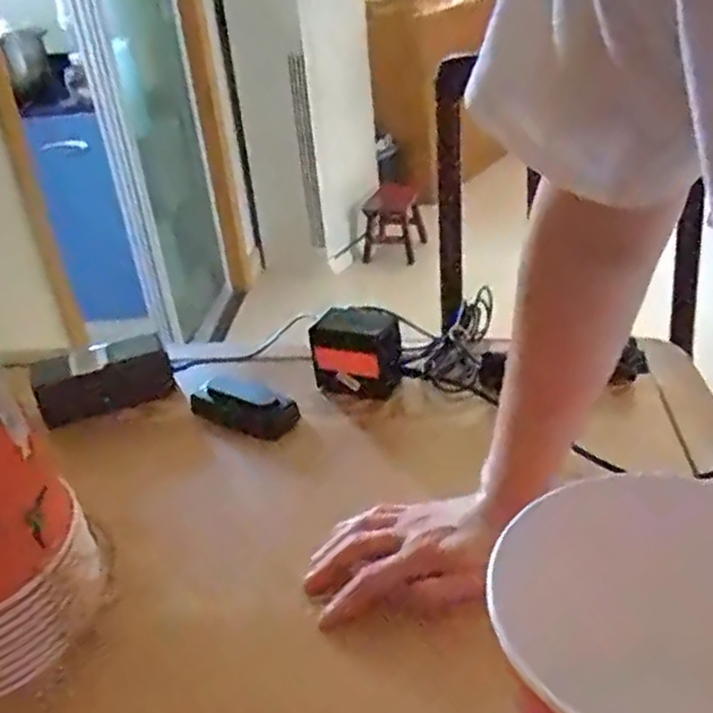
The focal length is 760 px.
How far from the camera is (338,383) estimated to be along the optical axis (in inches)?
28.94

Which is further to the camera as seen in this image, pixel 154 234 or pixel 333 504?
pixel 154 234

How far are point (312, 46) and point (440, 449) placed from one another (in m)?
2.396

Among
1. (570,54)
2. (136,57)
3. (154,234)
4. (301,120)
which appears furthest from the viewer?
(301,120)

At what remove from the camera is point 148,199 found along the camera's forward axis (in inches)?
91.71

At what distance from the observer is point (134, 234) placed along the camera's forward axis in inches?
90.37

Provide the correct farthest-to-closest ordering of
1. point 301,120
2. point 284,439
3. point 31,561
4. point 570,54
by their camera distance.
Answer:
point 301,120
point 284,439
point 31,561
point 570,54

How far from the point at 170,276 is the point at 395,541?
2.084m

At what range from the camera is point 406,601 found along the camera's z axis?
49.5 cm

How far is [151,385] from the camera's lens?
73.9 centimetres

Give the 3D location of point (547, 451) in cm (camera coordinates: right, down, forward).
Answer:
(12.9, 6.4, 51.1)

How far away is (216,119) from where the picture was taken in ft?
8.649

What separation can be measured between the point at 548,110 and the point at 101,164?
241.3 cm

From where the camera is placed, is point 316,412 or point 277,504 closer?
point 277,504

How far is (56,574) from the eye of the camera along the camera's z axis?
1.584 feet

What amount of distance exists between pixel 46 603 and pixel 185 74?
2.243 metres

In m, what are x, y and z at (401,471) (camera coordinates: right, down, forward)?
(0.039, 0.099, 0.653)

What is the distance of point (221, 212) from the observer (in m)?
2.716

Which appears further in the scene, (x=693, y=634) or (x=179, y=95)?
(x=179, y=95)

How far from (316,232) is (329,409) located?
2.238 m

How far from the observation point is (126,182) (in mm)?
2260

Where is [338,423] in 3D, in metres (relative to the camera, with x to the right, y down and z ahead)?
(-0.016, 0.063, 0.703)

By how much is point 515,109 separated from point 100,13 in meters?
1.952
